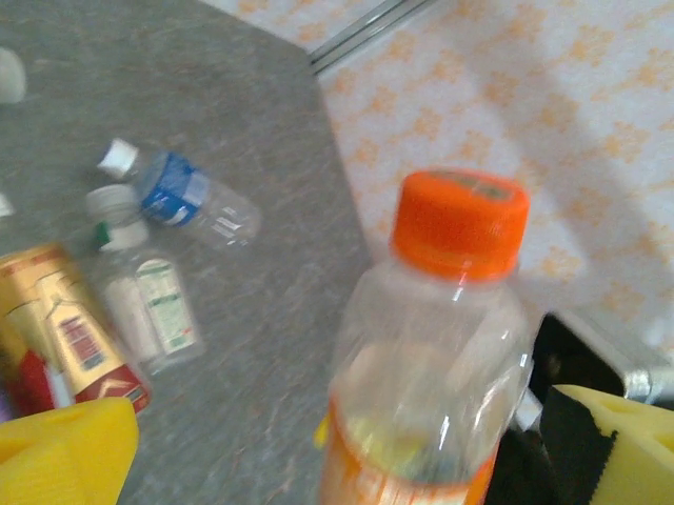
**Question:** To slip past the orange bottle cap located at x=459, y=226 without contact, should the gripper travel along the right or left part of the frame?
**Answer:** Left.

**Question:** In a top-to-bottom list of what's in the photo, would the orange bottle cap located at x=459, y=226 be placed ahead of the orange-capped bottle located at x=436, y=341?
**Answer:** Yes.

**Question:** If the robot must leave behind whichever item appears nearer the top of the photo, which of the orange-capped bottle located at x=436, y=341 or the orange bottle cap located at x=459, y=226 does it take?
**Answer:** The orange-capped bottle.

